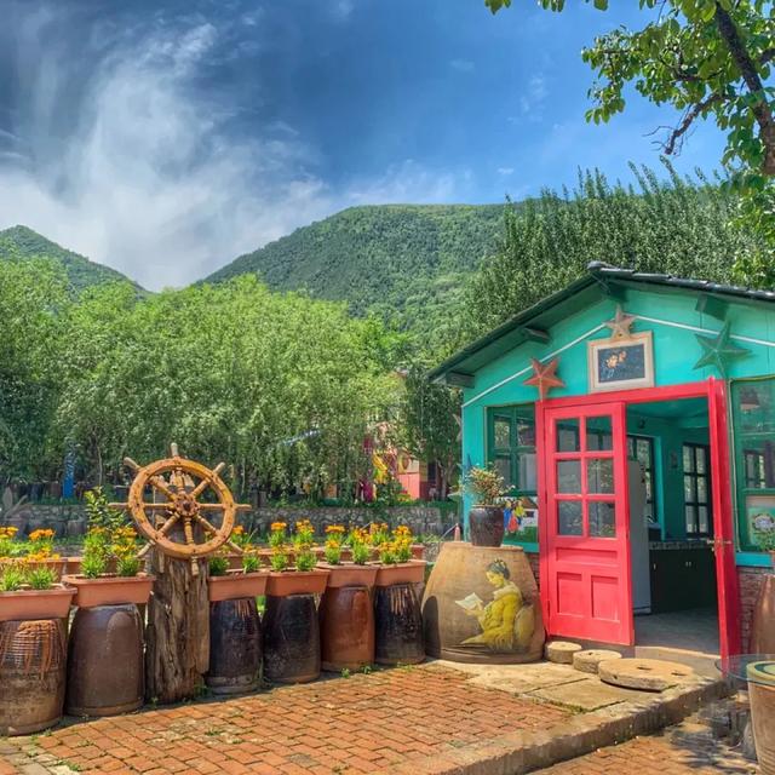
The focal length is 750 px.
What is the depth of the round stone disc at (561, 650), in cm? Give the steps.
Edges: (545, 645), (582, 649)
Physical span ~ 34.2 cm
Apparent span = sqrt((582 - 545)**2 + (649 - 645)**2) = 37 px
Depth = focal length * physical span / apparent span = 750 * 34.2 / 37 = 693.2 cm
